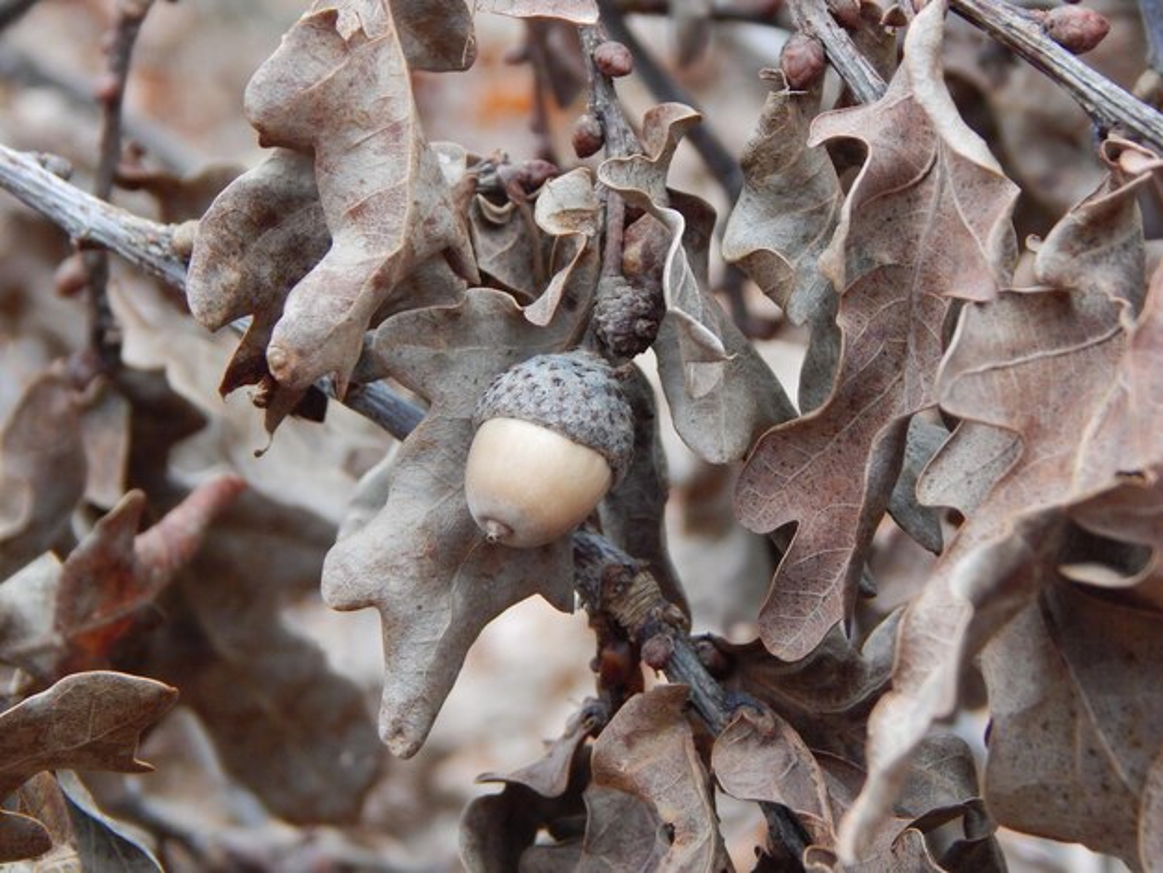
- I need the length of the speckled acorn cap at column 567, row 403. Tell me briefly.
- I'd say 0.016 m.
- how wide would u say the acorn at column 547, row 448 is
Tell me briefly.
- Maybe 0.017 m.
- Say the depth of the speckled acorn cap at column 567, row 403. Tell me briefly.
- I'd say 0.254 m.
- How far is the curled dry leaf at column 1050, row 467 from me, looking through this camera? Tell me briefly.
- Looks like 0.232 m.
